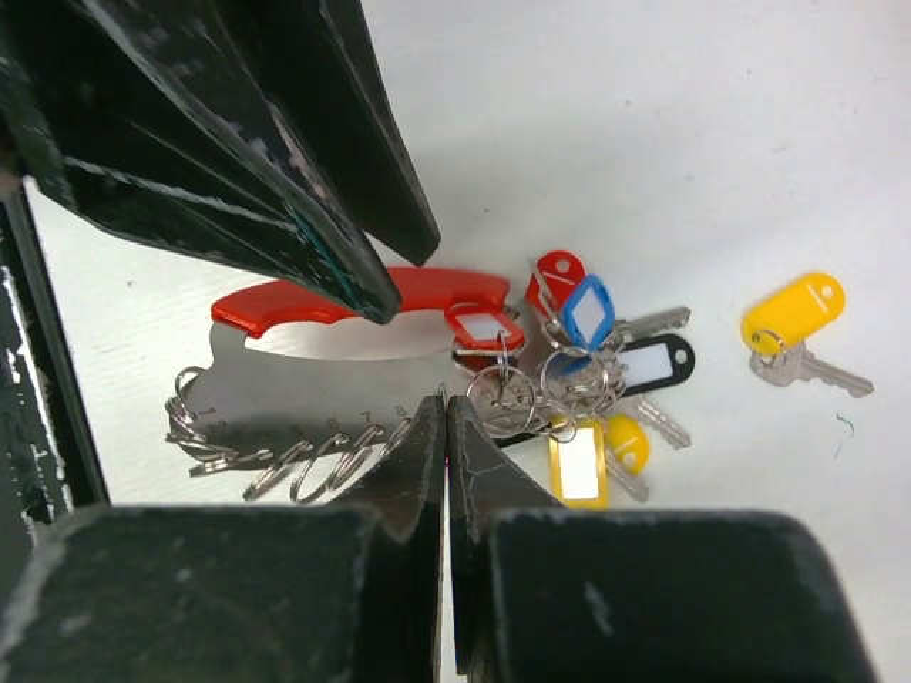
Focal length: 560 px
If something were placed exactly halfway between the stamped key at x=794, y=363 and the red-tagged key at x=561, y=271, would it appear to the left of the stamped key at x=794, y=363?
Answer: yes
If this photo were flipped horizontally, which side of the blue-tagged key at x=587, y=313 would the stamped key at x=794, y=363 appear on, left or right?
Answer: left
